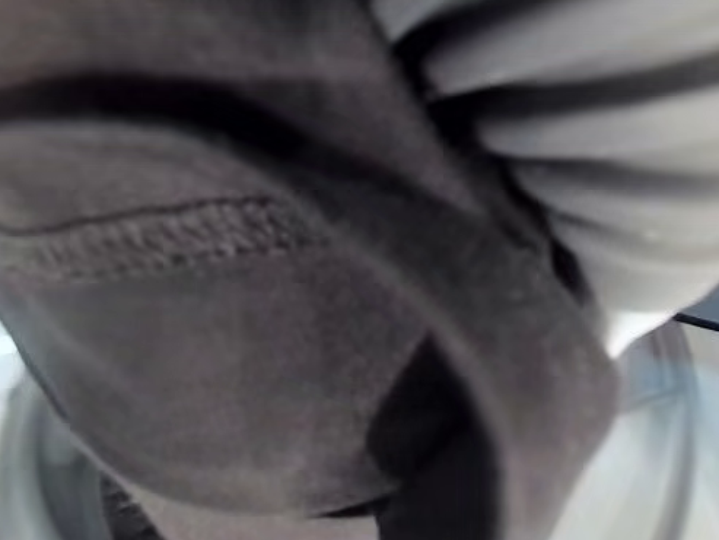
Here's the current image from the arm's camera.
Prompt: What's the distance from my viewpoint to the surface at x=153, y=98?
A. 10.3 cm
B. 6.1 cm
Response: B

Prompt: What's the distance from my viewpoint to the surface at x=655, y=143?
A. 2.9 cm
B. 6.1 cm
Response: B

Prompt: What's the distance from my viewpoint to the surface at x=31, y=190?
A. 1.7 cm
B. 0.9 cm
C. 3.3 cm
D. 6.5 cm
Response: D

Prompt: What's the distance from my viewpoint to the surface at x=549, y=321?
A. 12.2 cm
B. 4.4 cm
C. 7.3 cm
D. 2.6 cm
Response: C

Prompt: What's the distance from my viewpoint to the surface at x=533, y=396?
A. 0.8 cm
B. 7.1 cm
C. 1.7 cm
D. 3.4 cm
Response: B

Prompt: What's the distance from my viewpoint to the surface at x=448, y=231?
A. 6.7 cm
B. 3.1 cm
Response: A

